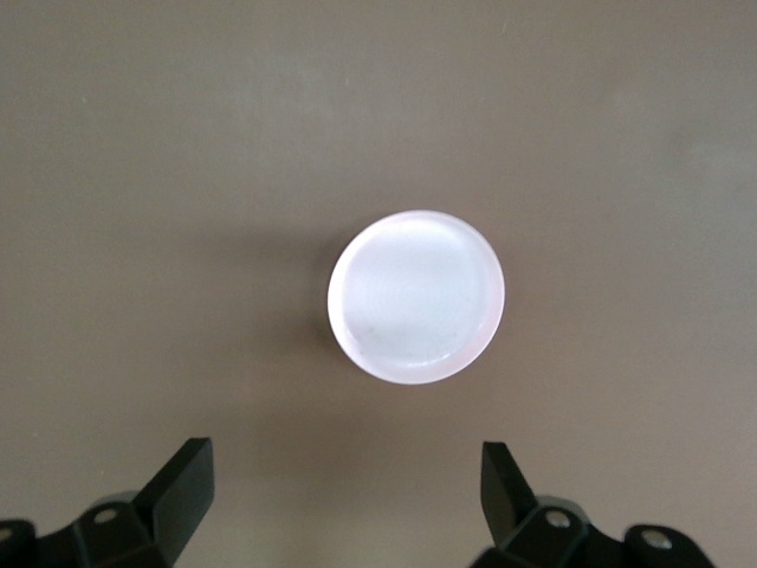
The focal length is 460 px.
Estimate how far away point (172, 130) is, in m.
0.428
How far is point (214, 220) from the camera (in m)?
0.452
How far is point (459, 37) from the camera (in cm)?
43.5
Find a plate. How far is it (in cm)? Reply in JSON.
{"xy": [416, 286], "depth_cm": 48.7}
